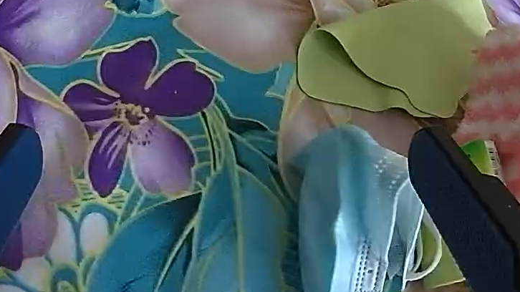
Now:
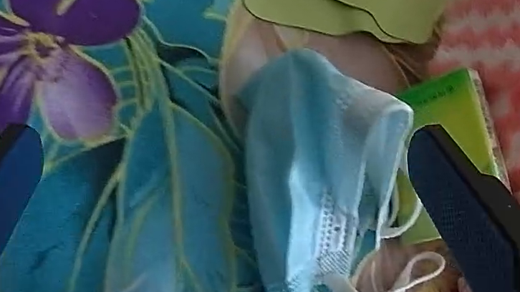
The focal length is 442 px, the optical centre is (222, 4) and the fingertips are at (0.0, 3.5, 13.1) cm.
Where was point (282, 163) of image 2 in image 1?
[328, 216]
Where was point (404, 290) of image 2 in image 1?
out of view
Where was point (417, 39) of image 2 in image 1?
[444, 114]
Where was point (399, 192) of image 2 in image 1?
[423, 242]
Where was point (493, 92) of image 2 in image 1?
[506, 159]
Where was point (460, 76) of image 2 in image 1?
[478, 145]
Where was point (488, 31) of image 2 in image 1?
[504, 107]
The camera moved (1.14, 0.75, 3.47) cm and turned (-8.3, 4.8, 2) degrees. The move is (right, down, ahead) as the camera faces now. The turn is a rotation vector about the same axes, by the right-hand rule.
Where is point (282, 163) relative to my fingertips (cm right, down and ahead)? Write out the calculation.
In image 1: (328, 216)
Lens distortion: too large to triangulate
Estimated depth ≈ 12.5 cm
Right of the camera ≈ 1.8 cm
Down from the camera ≈ 4.8 cm
Offset = (right, down, depth) - fingertips = (1.8, 4.8, 12.5) - (0.0, 3.5, 13.1) = (1.8, 1.3, -0.6) cm
Would the fingertips close on that exact spot? maybe
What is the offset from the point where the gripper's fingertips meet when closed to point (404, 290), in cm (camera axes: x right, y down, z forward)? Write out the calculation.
In image 1: out of view, so can't triangulate
Estimated depth ≈ 13.6 cm
Right of the camera ≈ 7.2 cm
Down from the camera ≈ 11.3 cm
Offset = (right, down, depth) - fingertips = (7.2, 11.3, 13.6) - (0.0, 3.5, 13.1) = (7.2, 7.8, 0.5) cm
Would the fingertips close on that exact spot? no
